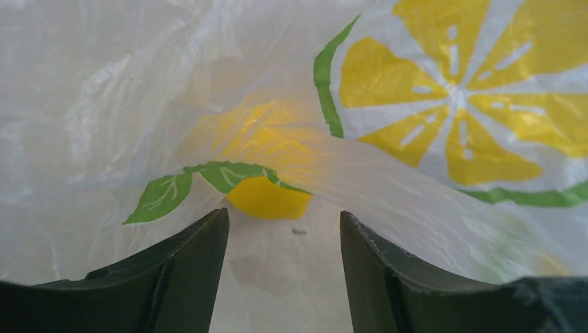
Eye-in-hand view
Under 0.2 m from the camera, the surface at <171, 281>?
Yes
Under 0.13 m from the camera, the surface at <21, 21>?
No
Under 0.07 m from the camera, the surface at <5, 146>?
No
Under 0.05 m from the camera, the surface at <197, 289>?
No
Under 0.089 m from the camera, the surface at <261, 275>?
No
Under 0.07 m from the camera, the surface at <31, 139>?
No
